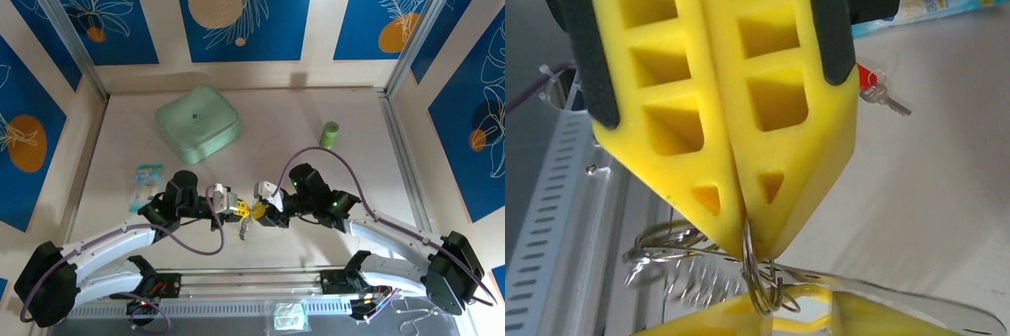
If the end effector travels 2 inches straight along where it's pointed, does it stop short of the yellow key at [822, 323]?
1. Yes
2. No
1.
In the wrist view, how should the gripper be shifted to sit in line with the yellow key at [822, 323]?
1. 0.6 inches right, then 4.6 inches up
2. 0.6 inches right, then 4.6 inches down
2.
